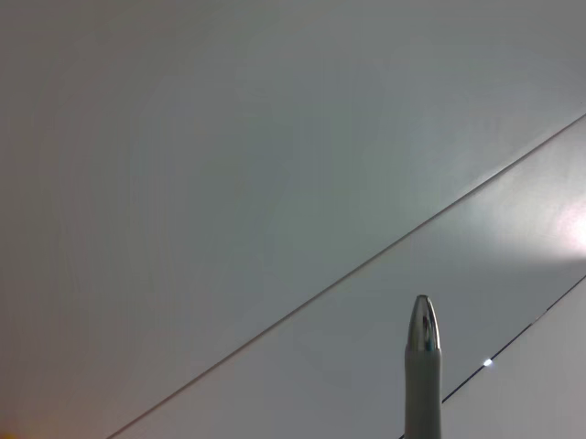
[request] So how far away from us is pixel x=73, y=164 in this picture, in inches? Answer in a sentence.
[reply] In camera coordinates, pixel x=73, y=164 has a depth of 14 inches.
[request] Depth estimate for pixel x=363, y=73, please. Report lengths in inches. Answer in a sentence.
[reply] The camera is separated from pixel x=363, y=73 by 19 inches.
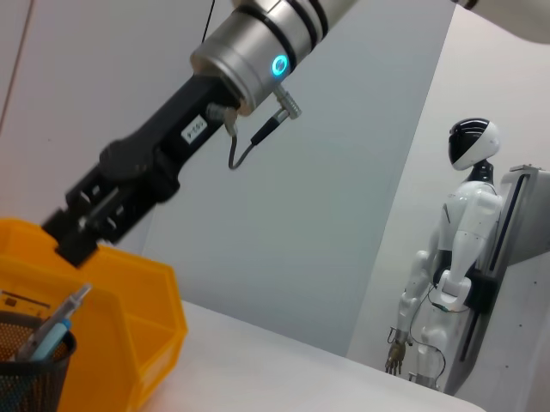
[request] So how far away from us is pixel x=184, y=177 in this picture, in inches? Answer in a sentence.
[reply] In camera coordinates, pixel x=184, y=177 has a depth of 35 inches.
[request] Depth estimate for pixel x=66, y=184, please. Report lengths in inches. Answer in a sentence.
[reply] The camera is separated from pixel x=66, y=184 by 25 inches.
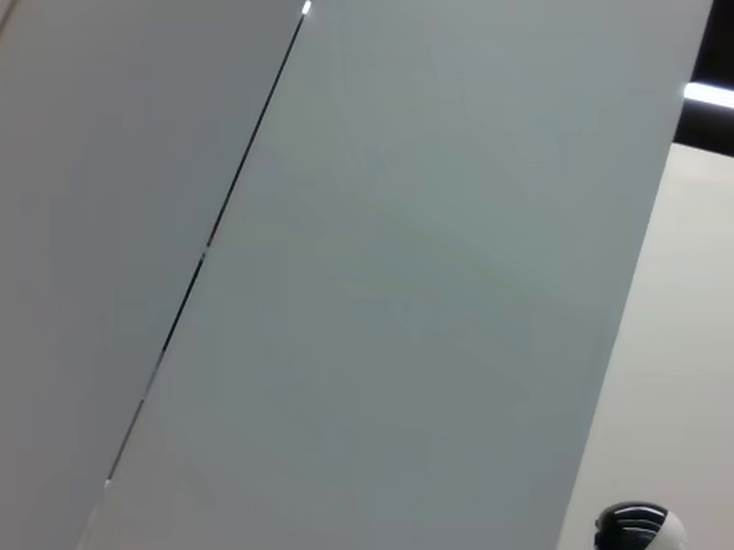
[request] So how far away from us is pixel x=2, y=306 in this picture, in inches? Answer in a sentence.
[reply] In camera coordinates, pixel x=2, y=306 has a depth of 23 inches.
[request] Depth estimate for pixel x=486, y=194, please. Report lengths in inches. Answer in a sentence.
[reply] The camera is separated from pixel x=486, y=194 by 36 inches.
